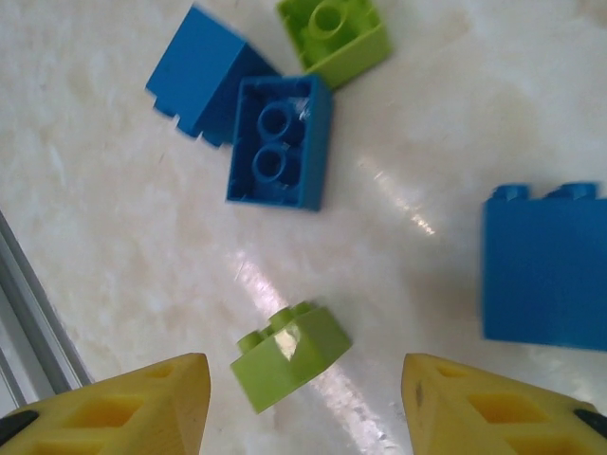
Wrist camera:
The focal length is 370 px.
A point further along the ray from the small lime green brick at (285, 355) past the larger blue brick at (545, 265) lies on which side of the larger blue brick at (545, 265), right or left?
Right
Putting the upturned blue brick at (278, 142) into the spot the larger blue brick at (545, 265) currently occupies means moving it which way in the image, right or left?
Right
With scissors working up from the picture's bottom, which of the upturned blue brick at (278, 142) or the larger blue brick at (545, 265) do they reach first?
The larger blue brick
